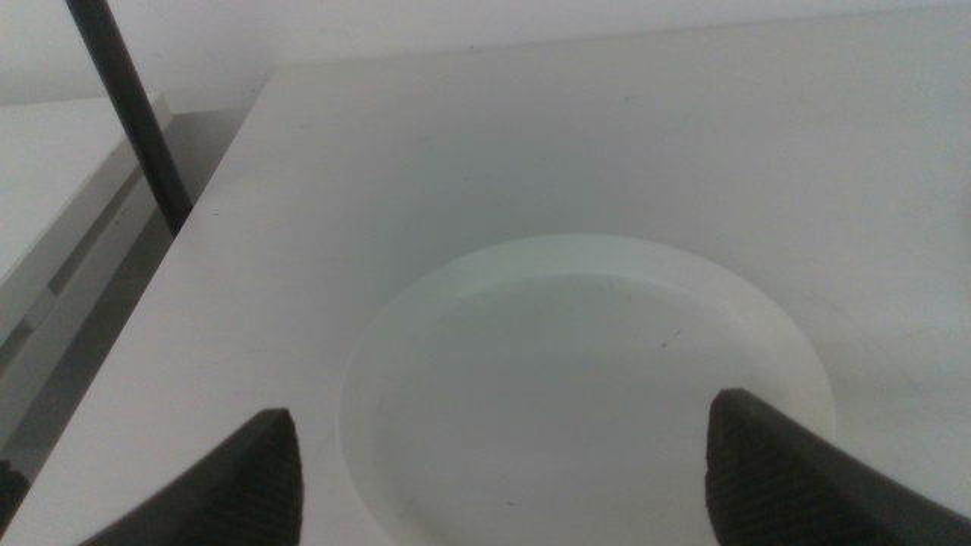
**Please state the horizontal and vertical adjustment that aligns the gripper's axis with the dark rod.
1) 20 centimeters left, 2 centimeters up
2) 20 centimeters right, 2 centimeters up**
1

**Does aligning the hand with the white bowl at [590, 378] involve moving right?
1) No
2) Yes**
2

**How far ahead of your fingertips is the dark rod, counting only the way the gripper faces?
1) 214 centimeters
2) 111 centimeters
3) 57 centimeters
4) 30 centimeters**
4

